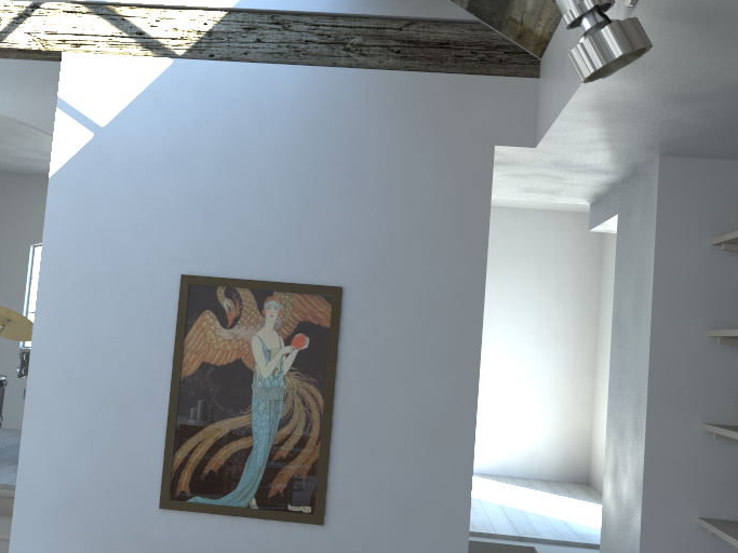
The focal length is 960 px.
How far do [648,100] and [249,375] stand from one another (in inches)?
80.4

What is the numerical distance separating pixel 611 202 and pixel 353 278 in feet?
5.59

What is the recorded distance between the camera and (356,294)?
4288mm

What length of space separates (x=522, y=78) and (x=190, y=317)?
1.84 metres

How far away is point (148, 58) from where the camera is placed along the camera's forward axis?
14.4 feet

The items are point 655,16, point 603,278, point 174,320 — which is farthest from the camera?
point 603,278

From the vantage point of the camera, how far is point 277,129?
435cm

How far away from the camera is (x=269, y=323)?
4.29m

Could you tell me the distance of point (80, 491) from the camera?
4.27 m

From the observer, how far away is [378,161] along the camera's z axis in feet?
14.2

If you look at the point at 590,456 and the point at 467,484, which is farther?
the point at 590,456

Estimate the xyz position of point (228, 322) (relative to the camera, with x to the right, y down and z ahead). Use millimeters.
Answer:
(-634, 207, 4297)

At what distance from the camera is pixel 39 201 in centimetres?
1092

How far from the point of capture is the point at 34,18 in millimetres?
4437

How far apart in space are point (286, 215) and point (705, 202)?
6.02 feet

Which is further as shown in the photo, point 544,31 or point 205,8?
point 205,8

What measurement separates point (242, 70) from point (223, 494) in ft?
6.30

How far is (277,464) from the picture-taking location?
4248 millimetres

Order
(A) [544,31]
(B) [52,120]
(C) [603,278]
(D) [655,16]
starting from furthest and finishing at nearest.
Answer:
1. (C) [603,278]
2. (B) [52,120]
3. (A) [544,31]
4. (D) [655,16]

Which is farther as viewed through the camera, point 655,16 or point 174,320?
point 174,320

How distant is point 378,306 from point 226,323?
690 mm

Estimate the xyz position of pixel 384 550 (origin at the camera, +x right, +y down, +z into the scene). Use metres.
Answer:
(0.06, 1.19, 4.21)

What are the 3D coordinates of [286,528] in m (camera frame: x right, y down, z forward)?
(-0.36, 1.11, 4.23)
